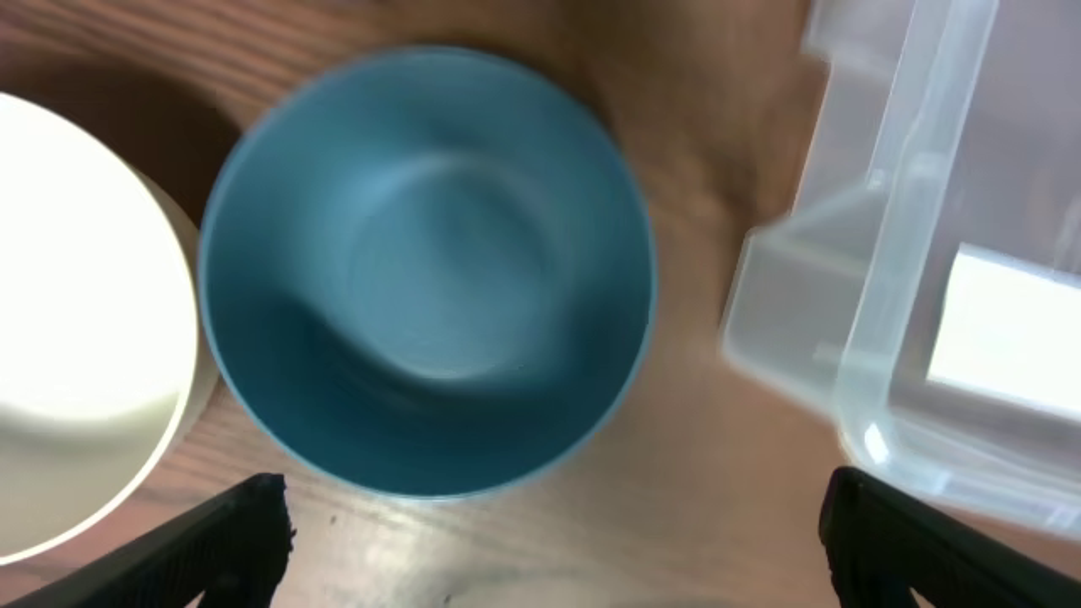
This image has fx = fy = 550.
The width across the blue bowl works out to 166 mm.
